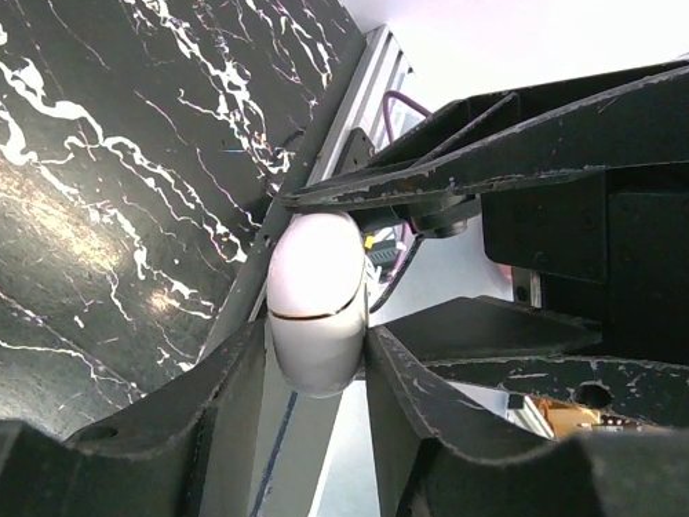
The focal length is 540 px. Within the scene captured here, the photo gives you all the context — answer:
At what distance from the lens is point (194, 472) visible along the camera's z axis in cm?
7.1

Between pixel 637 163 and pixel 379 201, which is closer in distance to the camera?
pixel 637 163

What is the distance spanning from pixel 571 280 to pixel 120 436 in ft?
0.49

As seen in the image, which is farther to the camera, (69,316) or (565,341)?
(69,316)

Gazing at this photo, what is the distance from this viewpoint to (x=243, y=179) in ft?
1.51

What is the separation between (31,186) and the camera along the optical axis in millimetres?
310

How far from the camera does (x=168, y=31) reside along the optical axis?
42.2 cm

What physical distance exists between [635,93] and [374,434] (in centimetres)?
9.9

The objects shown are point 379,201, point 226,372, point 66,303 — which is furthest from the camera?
point 66,303

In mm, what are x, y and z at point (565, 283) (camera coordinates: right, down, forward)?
(72, 8, 178)

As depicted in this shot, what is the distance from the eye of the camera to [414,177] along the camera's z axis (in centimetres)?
14.5

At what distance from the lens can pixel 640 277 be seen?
0.15 m

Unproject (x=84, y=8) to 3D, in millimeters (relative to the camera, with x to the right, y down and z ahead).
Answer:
(-180, -173, 363)

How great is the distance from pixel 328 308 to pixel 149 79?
33.9 centimetres

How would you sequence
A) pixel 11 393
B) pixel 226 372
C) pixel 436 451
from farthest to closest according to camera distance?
pixel 11 393
pixel 226 372
pixel 436 451

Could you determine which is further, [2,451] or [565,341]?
[565,341]

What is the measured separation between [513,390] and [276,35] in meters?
0.48

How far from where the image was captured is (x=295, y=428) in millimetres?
448

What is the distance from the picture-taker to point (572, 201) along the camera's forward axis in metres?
0.17

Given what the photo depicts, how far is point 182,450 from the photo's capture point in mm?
65

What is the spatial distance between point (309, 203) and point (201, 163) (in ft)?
0.99

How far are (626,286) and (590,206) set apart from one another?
0.03m

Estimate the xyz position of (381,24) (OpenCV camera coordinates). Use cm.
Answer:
(5.0, -32.3, 74.5)
